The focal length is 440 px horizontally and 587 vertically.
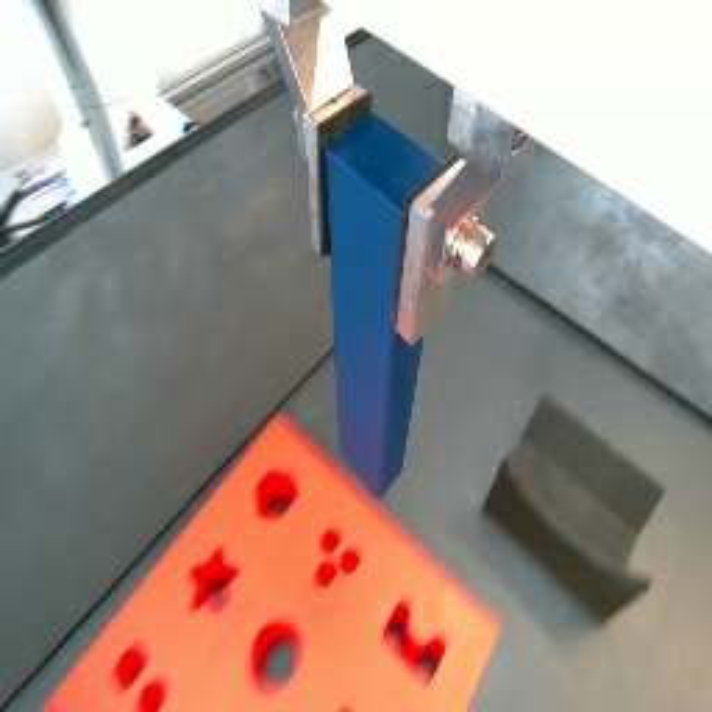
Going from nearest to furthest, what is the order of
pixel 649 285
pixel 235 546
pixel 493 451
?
1. pixel 235 546
2. pixel 493 451
3. pixel 649 285

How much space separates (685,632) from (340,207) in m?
0.421

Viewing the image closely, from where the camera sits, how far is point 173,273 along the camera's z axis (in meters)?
0.406

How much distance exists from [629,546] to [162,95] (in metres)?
0.915

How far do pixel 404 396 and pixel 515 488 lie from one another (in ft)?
0.727

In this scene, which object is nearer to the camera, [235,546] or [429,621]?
[429,621]

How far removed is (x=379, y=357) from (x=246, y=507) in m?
0.243

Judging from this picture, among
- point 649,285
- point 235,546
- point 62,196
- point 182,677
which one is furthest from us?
point 62,196

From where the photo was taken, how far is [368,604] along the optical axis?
0.329 metres

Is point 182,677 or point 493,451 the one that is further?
point 493,451

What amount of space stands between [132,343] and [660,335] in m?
0.545

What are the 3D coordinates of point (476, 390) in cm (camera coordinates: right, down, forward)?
(14.3, 2.6, 48.2)

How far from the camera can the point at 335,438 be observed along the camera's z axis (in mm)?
454

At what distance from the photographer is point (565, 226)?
520mm

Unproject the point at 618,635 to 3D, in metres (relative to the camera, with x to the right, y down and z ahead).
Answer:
(0.228, 0.175, 0.363)

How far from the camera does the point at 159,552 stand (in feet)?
1.301

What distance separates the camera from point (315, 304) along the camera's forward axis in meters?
0.489

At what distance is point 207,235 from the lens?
1.386 feet

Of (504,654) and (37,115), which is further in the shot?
(37,115)

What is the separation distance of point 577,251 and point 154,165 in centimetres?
46.8

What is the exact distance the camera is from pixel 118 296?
1.247ft

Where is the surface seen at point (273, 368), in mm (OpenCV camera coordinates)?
(-78, 8, 461)

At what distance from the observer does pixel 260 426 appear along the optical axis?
459mm
